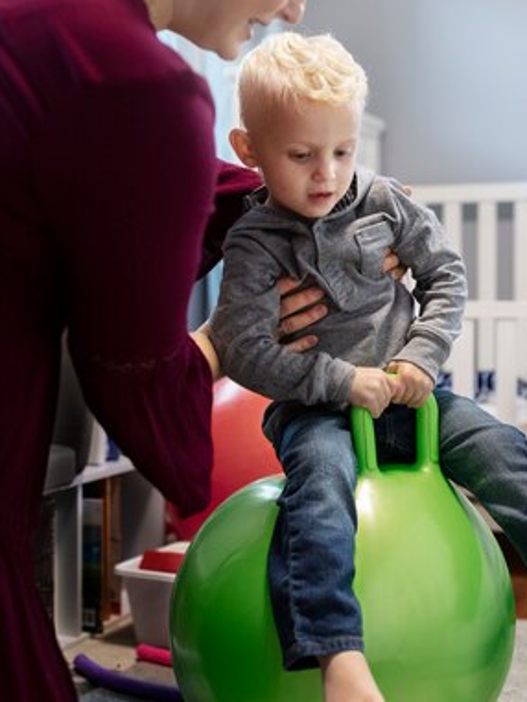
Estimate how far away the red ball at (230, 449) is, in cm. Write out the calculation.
Endpoints: (247, 390), (186, 541)
Actual span ≈ 26.8 cm
Span in the image = √((247 - 186)² + (541 - 390)²) = 163 px
Focal length ≈ 1040 px
Depth = focal length · actual span / span in the image = 1040 · 26.8 / 163 = 171.0 cm
